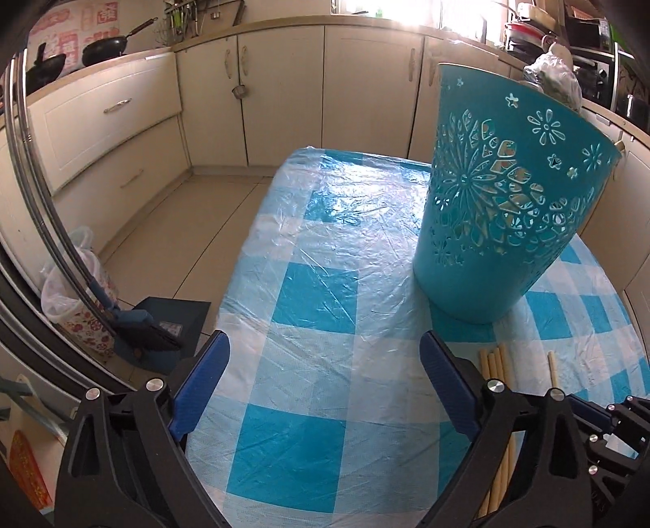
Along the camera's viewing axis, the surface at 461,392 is 70 millimetres out.
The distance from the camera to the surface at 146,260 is 793 millimetres.
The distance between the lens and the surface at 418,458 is 99 millimetres.
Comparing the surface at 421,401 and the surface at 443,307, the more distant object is the surface at 443,307.
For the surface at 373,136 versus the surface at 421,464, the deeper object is the surface at 373,136.
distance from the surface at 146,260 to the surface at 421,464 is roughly 1024 millimetres
